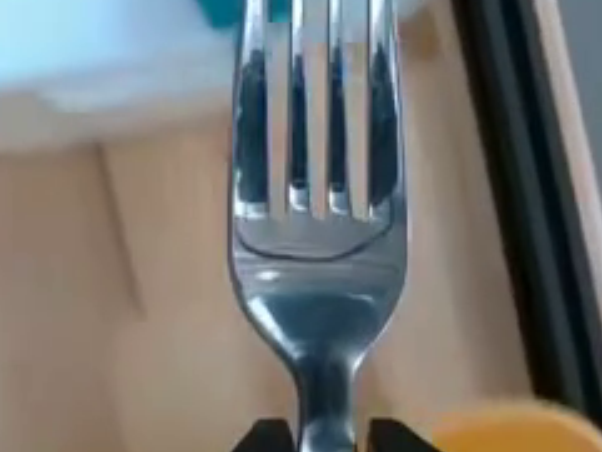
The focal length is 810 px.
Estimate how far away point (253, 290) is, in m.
0.102
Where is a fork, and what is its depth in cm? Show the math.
Location: (313, 258)
Opposite edges: (231, 249), (405, 249)
Size in pixels = 405 − 231 = 174 px
True size ≈ 2.2 cm
Distance from the camera = focal length × true size / size in pixels = 810 × 2.2 / 174 = 10.2 cm
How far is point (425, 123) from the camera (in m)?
0.281
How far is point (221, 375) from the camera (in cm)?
26.0
